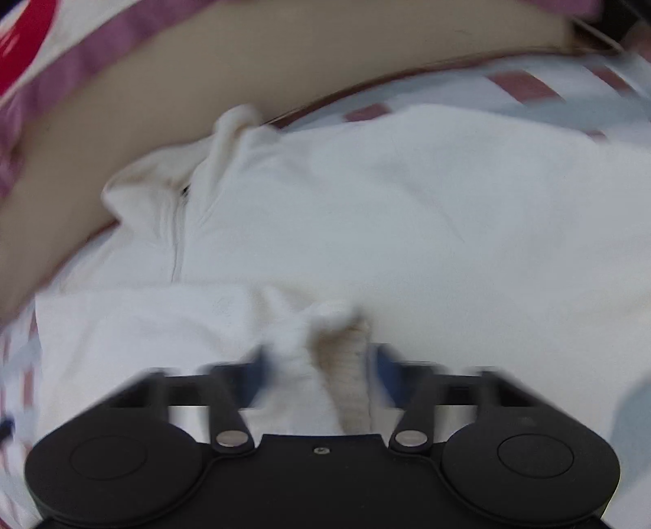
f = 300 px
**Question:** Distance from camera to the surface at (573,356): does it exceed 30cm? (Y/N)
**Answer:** N.

